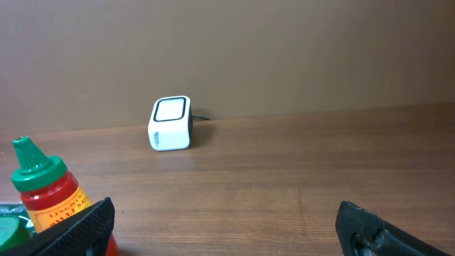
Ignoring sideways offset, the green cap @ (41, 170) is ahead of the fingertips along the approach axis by 4 in.
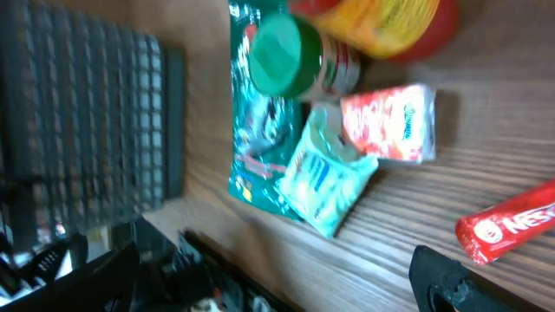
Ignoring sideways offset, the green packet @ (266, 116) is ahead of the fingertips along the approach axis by 10 in.
